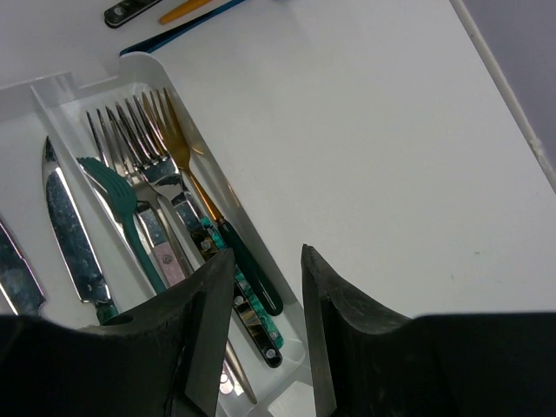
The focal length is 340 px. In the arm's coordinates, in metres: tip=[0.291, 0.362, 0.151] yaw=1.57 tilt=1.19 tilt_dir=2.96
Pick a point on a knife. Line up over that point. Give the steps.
Knife: pixel (74, 243)
Where the gripper would land: (206, 278)
Gap right in the picture ≈ -0.089 m
Gap up in the picture ≈ 0.019 m
Picture right, in the arm's axes = (cos(yaw), sin(yaw)) = (cos(1.57), sin(1.57)) = (0.001, 1.000)
Picture up, in the arm's axes = (-sin(yaw), cos(yaw)) = (-1.000, 0.001)
Move = gap right × picture right + gap up × picture up = -0.089 × (0.001, 1.000) + 0.019 × (-1.000, 0.001) = (-0.019, -0.089) m
New position = tip + move = (0.291, 0.362) + (-0.019, -0.089) = (0.272, 0.273) m
Length of the move = √((-0.019)² + (-0.089)²) = 0.091 m
Lined up before the move (within 0.02 m)? 0.091 ≥ 0.02, so no
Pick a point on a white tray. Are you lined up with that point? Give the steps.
White tray: pixel (45, 106)
Where the gripper would land: (206, 278)
Gap right in the picture ≈ -0.115 m
Gap up in the picture ≈ 0.104 m
Picture right, in the arm's axes = (cos(yaw), sin(yaw)) = (cos(1.57), sin(1.57)) = (0.001, 1.000)
Picture up, in the arm's axes = (-sin(yaw), cos(yaw)) = (-1.000, 0.001)
Move = gap right × picture right + gap up × picture up = -0.115 × (0.001, 1.000) + 0.104 × (-1.000, 0.001) = (-0.104, -0.115) m
New position = tip + move = (0.291, 0.362) + (-0.104, -0.115) = (0.187, 0.247) m
Length of the move = √((-0.104)² + (-0.115)²) = 0.155 m
Lined up (within 0.02 m)? 0.155 ≥ 0.02, so no
